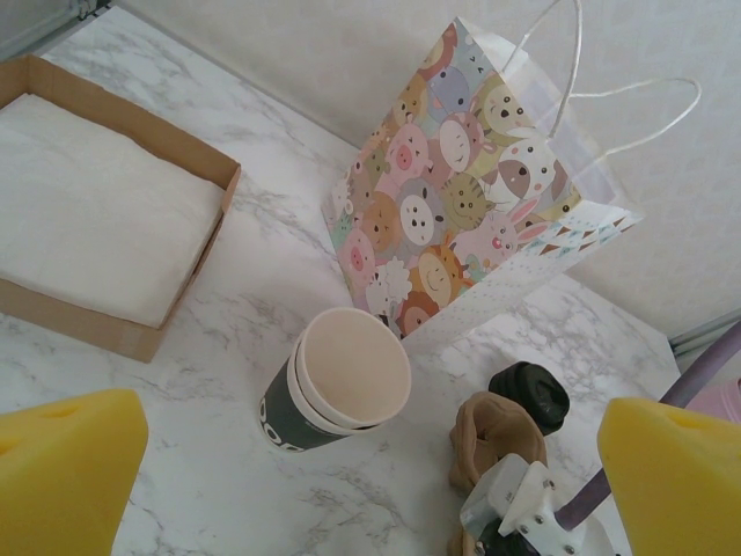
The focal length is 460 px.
> Which way should I jog the tool to line it up with the cartoon-animal paper bag near (463, 220), left or right? Tell me briefly.
From what I can see, right.
> Distance from the jaw tips to the cartoon-animal paper bag near (463, 220) along the approach axis? Tell me briefly.
Around 0.293 meters to go.
